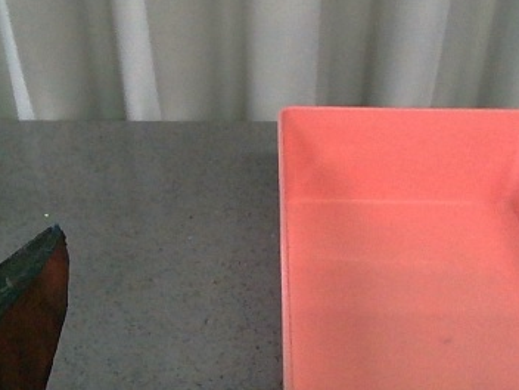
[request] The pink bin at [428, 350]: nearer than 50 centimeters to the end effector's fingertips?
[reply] Yep
